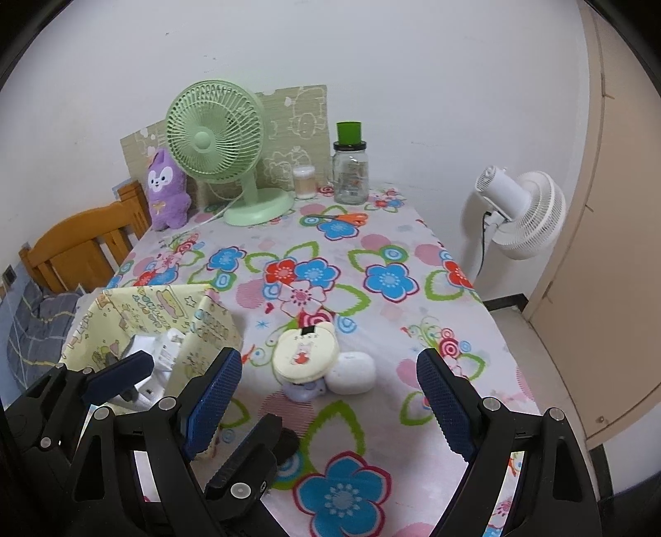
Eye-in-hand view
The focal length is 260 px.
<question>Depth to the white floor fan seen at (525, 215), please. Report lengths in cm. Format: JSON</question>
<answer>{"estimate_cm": 52.0}</answer>
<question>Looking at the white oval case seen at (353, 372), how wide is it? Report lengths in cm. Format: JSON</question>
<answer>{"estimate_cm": 5.0}</answer>
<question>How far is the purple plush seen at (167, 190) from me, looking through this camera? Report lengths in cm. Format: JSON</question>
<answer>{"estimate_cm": 50.9}</answer>
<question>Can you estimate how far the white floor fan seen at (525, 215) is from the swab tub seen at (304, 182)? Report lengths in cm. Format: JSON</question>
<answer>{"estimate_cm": 59.8}</answer>
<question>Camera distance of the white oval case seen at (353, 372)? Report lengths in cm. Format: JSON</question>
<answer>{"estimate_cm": 23.9}</answer>
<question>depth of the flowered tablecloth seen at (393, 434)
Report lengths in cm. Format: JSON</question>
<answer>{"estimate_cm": 20.4}</answer>
